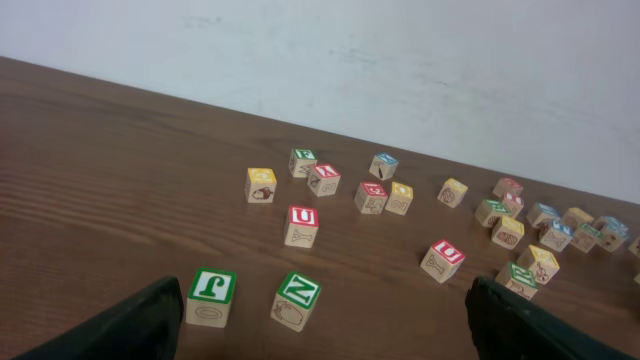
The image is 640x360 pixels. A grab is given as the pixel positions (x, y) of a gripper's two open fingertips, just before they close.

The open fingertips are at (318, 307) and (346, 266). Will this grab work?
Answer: No

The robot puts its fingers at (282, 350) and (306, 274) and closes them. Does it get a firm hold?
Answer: Yes

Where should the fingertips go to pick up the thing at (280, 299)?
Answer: [[267, 293], [321, 322]]

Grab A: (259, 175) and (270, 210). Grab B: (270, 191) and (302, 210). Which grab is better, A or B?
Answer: A

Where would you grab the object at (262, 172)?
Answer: [[236, 191], [280, 192]]

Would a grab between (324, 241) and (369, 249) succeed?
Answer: No

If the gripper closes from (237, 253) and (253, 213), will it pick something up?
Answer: No

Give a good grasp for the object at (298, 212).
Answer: [[275, 228], [321, 237]]

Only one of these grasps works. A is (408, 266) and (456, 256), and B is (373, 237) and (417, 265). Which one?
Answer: A

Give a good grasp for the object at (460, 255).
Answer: [[421, 253], [458, 278]]

